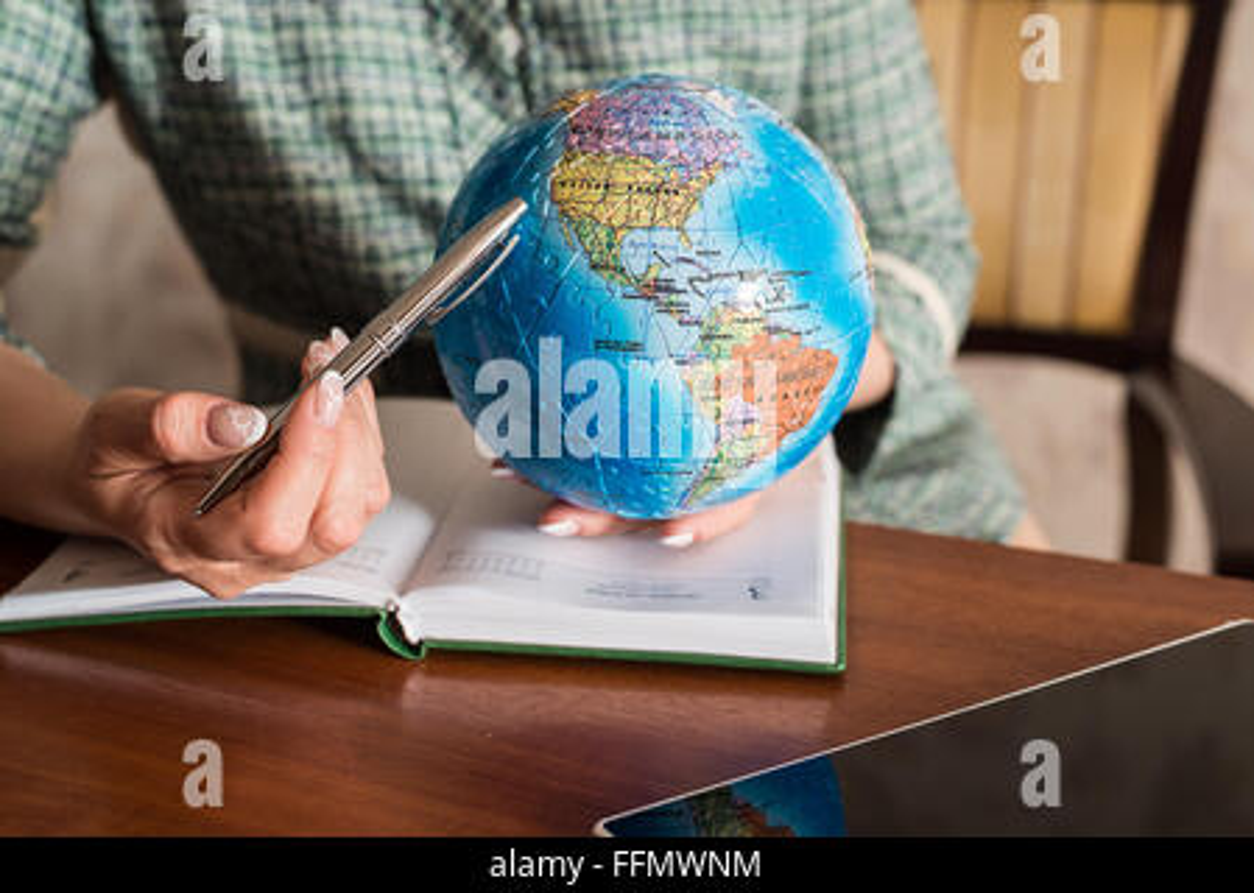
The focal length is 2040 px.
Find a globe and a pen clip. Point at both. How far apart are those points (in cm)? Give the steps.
Globe: pixel (660, 299), depth ≈ 63.0 cm
Pen clip: pixel (476, 283), depth ≈ 64.6 cm
Offset across the image ≈ 5.8 cm
Depth offset = 64.6 − 63.0 = 1.6 cm
Straight-line distance = √(offset across the image² + depth offset²) = √(5.8² + 1.6²) = 6.0 cm
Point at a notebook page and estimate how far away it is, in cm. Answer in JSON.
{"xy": [638, 559], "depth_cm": 70.4}
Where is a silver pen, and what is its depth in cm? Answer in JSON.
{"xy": [389, 330], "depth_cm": 63.7}
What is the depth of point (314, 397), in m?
0.624
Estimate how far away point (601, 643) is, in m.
0.661
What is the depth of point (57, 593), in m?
0.687
